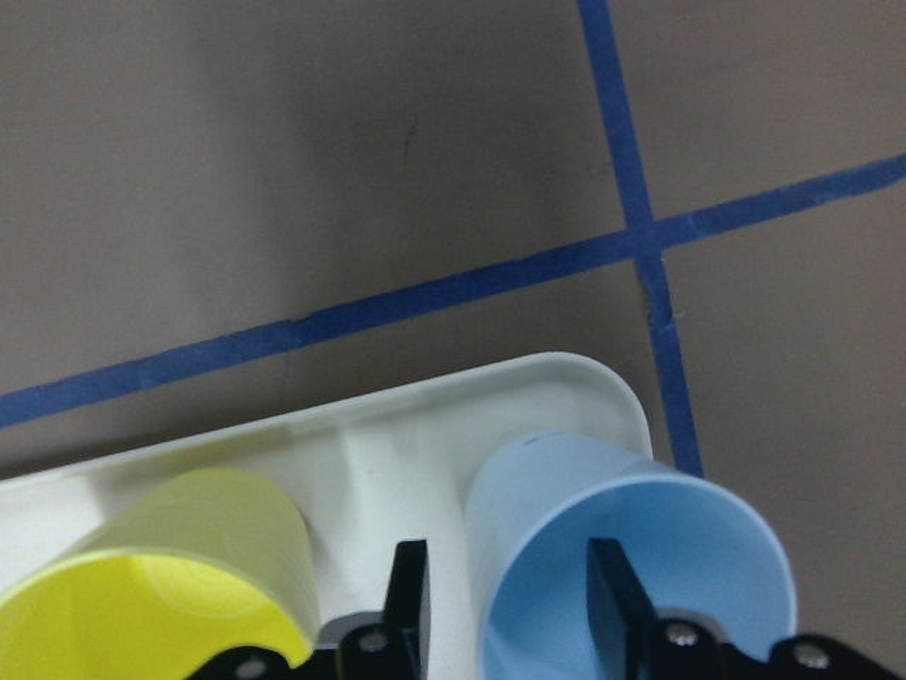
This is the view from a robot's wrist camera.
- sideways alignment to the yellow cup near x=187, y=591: 10.0 cm left
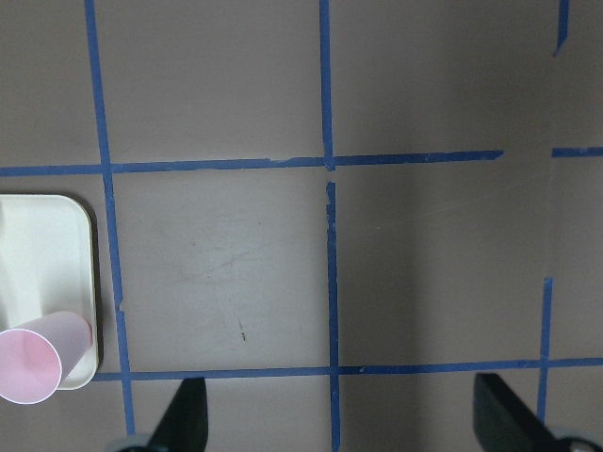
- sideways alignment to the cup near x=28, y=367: 30.6 cm left
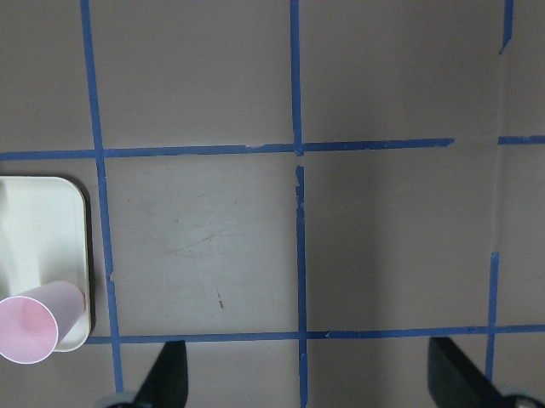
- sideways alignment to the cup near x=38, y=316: 30.2 cm left
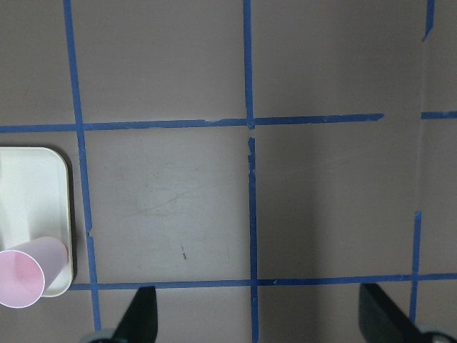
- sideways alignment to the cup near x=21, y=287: 30.0 cm left
